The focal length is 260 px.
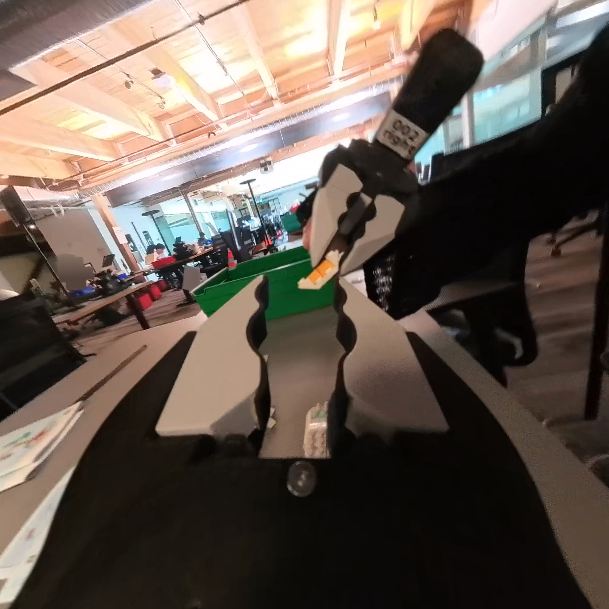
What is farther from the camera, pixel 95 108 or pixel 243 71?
pixel 243 71

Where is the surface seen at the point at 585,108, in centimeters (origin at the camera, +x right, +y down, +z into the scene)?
(25.5, -17.8, 23.2)

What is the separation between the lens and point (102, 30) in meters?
2.434

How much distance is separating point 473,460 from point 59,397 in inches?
26.45

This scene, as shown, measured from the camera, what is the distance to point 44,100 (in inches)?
143.39

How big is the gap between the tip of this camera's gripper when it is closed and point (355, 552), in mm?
124

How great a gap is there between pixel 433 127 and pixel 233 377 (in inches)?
9.57

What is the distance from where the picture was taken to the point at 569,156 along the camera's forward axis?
0.816ft

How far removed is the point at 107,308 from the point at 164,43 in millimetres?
4267

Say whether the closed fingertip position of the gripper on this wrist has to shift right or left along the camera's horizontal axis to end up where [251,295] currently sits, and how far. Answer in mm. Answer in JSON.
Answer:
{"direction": "left", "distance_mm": 24}

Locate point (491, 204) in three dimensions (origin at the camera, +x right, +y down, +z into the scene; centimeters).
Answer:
(20.0, -10.7, 27.4)

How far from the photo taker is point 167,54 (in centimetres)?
351.9

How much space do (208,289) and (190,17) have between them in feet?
14.529

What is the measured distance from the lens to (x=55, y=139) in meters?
4.282

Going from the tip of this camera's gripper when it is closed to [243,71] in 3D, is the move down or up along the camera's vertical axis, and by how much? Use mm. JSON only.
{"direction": "up", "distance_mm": 4100}

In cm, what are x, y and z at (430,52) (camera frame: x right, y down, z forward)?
(8.3, -16.7, 16.9)

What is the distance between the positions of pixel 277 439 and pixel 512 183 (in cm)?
35.9

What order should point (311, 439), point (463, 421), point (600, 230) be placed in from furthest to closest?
point (600, 230) > point (311, 439) > point (463, 421)

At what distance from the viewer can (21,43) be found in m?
1.829

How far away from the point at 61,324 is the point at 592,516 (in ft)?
9.936

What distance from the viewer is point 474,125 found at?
499.2 centimetres

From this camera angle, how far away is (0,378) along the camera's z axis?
4.850 ft

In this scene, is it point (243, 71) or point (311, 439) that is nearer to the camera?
point (311, 439)

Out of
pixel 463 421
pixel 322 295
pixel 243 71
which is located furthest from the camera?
pixel 243 71

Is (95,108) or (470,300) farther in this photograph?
(95,108)

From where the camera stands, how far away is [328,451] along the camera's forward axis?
209 millimetres

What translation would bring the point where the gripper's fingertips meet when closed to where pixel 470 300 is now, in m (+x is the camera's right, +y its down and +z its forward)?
(0.339, 0.007, 0.371)
